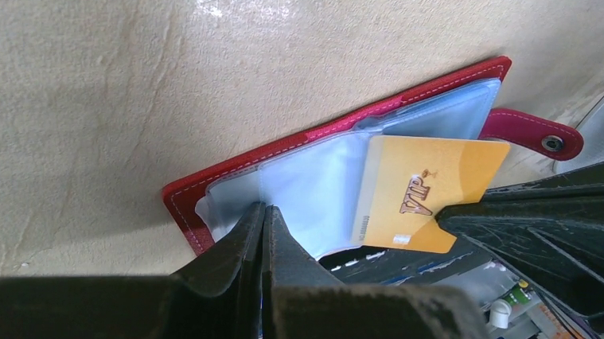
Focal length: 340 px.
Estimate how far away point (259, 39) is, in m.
0.098
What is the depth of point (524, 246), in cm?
15.9
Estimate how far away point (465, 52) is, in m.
0.143
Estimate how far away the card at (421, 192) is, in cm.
15.7
